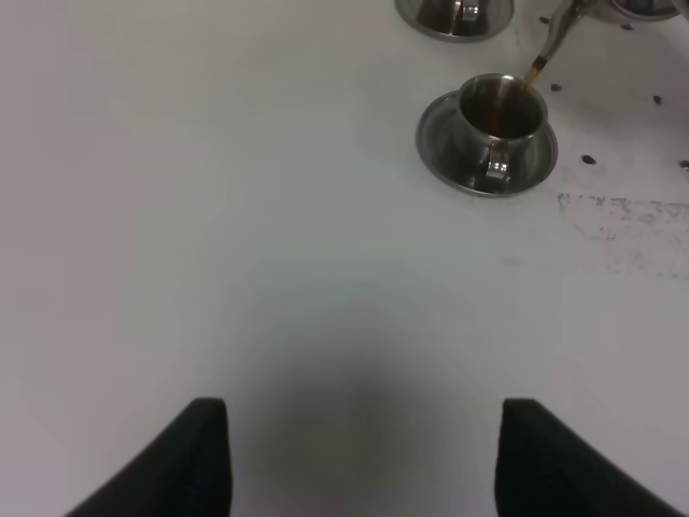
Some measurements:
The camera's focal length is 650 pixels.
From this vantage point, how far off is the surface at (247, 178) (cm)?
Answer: Estimated at 45.7 centimetres.
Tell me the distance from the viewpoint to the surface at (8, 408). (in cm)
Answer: The depth is 35.1 centimetres.
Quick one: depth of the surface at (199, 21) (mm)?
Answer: Around 552 millimetres.
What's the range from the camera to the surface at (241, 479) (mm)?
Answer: Around 112 millimetres.
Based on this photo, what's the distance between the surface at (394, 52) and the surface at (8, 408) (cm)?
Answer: roughly 39.0 centimetres
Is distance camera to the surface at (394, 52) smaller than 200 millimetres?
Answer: Nope.
